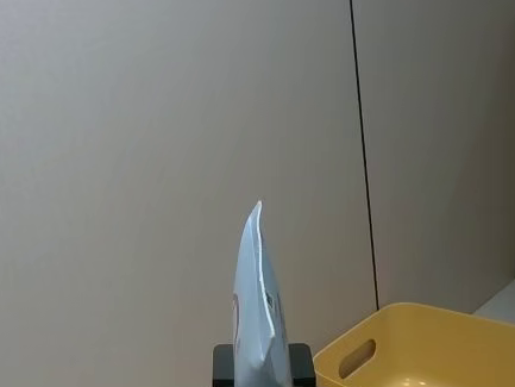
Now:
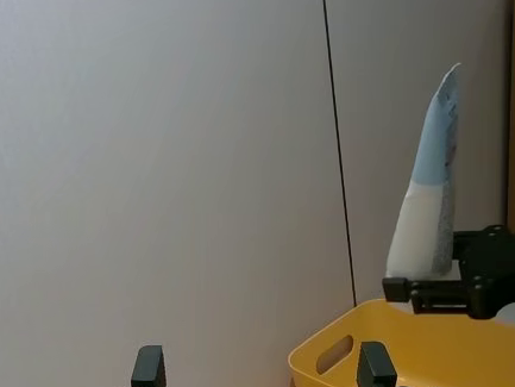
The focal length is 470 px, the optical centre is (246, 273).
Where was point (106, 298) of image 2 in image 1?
[130, 301]
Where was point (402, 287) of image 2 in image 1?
moved
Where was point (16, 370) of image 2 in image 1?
[41, 373]
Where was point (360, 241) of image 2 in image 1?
[384, 243]
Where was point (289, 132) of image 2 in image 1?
[314, 133]
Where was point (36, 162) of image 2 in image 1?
[63, 164]
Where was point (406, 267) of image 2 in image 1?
moved
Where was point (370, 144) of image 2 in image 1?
[394, 145]
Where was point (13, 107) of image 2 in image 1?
[41, 109]
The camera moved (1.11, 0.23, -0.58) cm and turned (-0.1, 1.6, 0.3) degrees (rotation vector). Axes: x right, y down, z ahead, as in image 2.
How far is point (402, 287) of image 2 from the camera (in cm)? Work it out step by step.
Same point in image 1: it moved, so can't triangulate
Estimated depth ≈ 34.7 cm
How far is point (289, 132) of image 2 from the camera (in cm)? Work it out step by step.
Same point in image 1: (314, 133)
Lens distortion: small
Without the rotation = (314, 133) rotated by (0.1, -1.6, -0.3) degrees = (300, 132)
Parallax in x = 300 - 289 = 11 px
Pixels from centre = 300 - 246 = 54 px
Depth = (focal length * move right - pixels from centre * move ahead) / parallax = (470 * 1.11 - 54 * (-0.58)) / 11 = (521.7 - (-31.32)) / 11 = 553.02 / 11 = 50.3 cm
